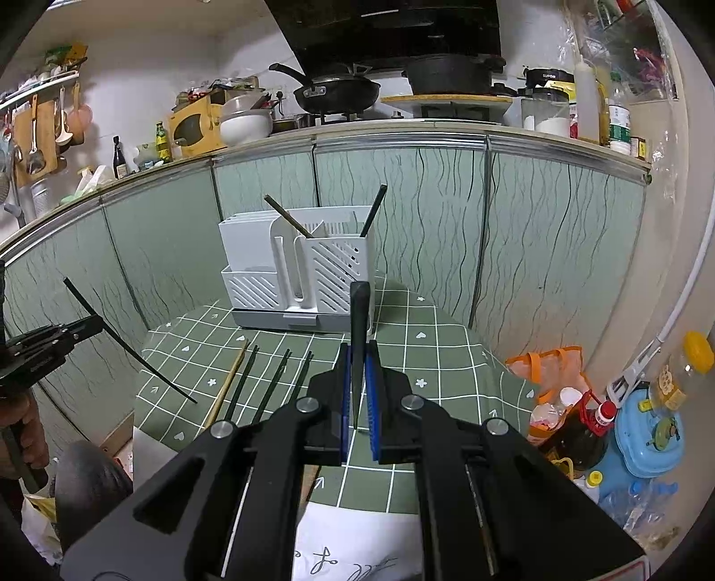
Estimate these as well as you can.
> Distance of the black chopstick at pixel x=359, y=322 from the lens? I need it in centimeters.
About 10.4 centimeters from the camera.
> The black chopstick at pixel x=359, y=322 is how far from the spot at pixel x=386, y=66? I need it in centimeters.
Looks like 126.2 centimeters.
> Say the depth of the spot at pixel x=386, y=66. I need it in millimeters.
It's 906 millimeters away.
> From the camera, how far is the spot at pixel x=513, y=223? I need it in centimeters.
It's roughly 54.0 centimeters from the lens.
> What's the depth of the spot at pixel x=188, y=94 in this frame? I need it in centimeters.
Its depth is about 91.6 centimeters.
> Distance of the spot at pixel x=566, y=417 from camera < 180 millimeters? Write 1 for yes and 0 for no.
0
